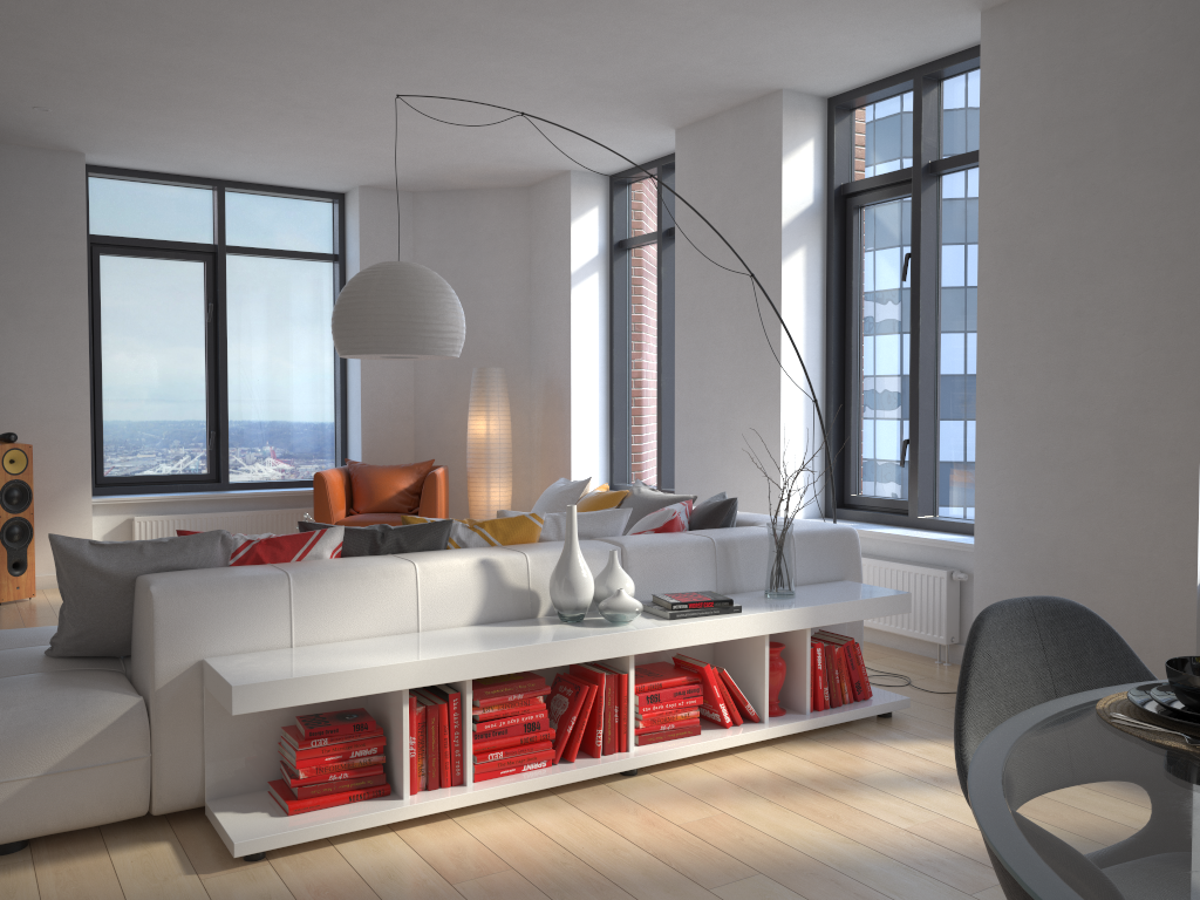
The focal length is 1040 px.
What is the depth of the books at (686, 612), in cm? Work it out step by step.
Opposite edges: (642, 609), (741, 612)
Actual size ≈ 35.6 cm
Apparent size = sqrt((741 - 642)^2 + (612 - 609)^2) = 99 px
Depth = focal length * actual size / apparent size = 1040 * 35.6 / 99 = 374.0 cm
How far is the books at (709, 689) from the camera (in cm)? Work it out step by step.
Opposite edges: (682, 654), (728, 728)
Actual size ≈ 31.8 cm
Apparent size = sqrt((728 - 682)^2 + (728 - 654)^2) = 87 px
Depth = focal length * actual size / apparent size = 1040 * 31.8 / 87 = 380.1 cm
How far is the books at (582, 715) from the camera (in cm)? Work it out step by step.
Opposite edges: (575, 675), (569, 762)
Actual size ≈ 29.0 cm
Apparent size = sqrt((575 - 569)^2 + (762 - 675)^2) = 87 px
Depth = focal length * actual size / apparent size = 1040 * 29.0 / 87 = 346.7 cm
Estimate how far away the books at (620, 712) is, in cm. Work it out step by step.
Opposite edges: (609, 661), (627, 751)
Actual size ≈ 31.1 cm
Apparent size = sqrt((627 - 609)^2 + (751 - 661)^2) = 92 px
Depth = focal length * actual size / apparent size = 1040 * 31.1 / 92 = 351.6 cm
